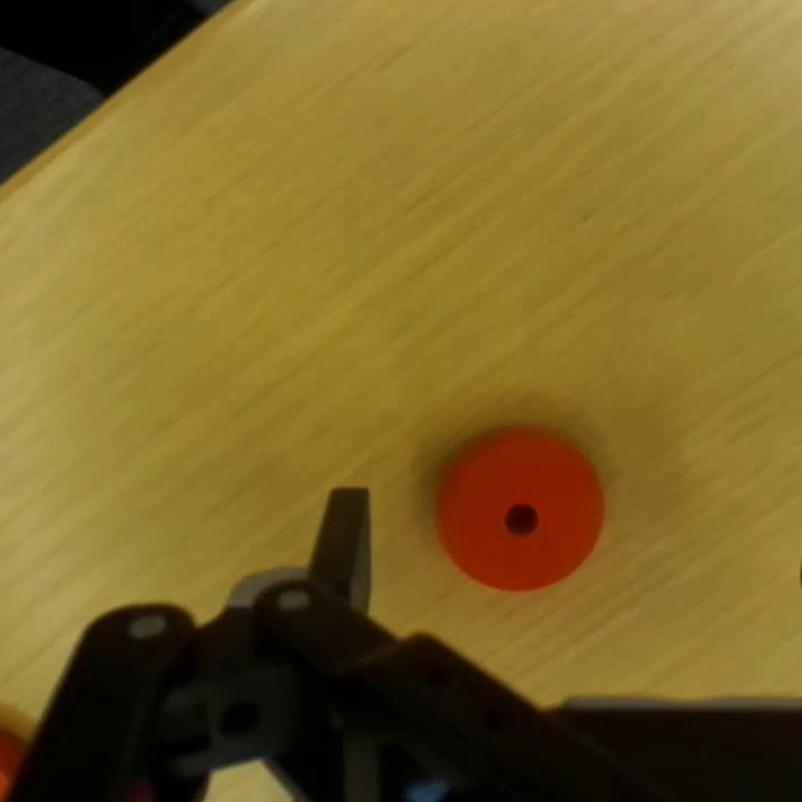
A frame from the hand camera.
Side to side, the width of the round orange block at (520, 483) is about 3.7 cm.
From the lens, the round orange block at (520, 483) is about 17.7 cm away.
